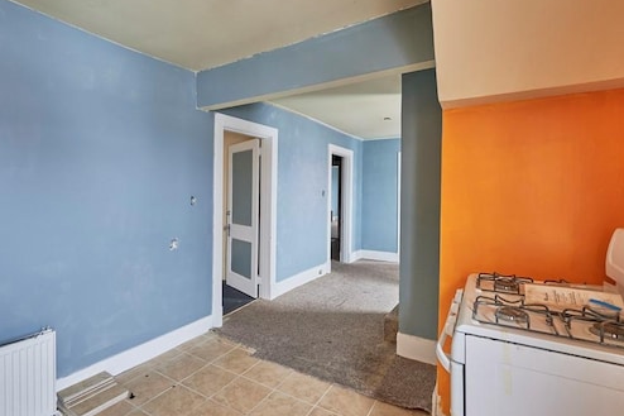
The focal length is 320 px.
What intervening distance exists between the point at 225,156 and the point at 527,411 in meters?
4.14

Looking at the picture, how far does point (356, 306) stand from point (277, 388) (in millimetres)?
1808

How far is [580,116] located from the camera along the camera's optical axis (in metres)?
1.63

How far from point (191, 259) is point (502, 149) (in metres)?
2.45

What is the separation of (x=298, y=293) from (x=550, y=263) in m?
2.94

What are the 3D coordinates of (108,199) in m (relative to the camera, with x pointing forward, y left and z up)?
(2.15, 1.45, 0.06)

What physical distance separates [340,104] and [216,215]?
6.46ft

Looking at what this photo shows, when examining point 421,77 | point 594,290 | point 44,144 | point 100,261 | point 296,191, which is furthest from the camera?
point 296,191

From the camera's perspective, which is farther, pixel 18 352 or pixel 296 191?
pixel 296 191

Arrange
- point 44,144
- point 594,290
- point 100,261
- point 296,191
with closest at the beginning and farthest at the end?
point 594,290
point 44,144
point 100,261
point 296,191

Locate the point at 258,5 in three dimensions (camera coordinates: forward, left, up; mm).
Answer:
(1749, 309, 1130)

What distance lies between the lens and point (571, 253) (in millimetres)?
1680

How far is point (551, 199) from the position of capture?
1701 mm

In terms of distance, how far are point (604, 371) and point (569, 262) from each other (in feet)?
2.94

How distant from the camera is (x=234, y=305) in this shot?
3746mm

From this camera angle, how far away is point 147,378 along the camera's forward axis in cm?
223

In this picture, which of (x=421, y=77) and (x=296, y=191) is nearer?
(x=421, y=77)

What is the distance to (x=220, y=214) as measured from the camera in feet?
10.0

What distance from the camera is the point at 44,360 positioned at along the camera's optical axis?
173cm

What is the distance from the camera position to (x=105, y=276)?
2161 mm

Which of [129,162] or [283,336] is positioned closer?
[129,162]

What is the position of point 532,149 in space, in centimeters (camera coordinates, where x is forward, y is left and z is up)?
(172, -109, 29)

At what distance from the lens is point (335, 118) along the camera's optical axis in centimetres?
456
